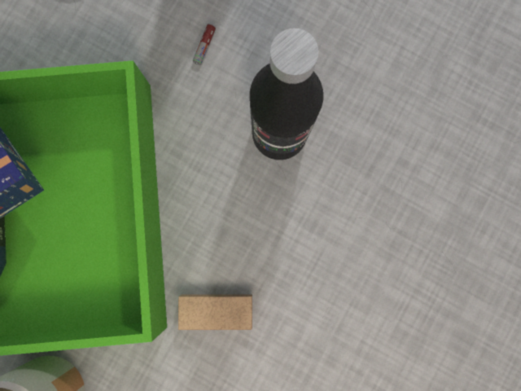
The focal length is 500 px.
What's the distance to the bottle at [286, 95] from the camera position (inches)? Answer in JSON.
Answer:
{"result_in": 13.9}
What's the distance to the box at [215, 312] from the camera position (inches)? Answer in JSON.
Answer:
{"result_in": 19.7}
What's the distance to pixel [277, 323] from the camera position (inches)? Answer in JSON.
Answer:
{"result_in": 20.5}
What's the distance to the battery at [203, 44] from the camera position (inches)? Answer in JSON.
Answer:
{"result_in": 21.2}
